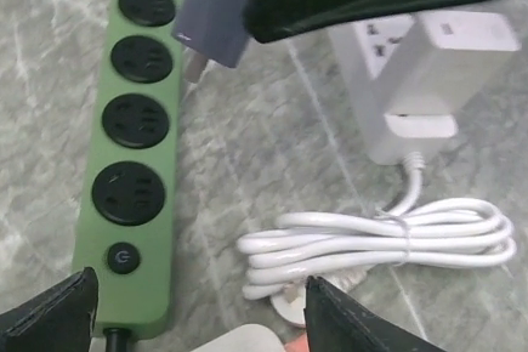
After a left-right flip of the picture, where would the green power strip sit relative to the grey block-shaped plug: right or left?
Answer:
right
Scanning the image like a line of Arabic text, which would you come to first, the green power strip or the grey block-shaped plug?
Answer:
the grey block-shaped plug
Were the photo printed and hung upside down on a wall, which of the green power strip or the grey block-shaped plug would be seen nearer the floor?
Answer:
the grey block-shaped plug
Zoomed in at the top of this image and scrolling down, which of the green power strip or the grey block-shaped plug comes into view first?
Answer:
the grey block-shaped plug
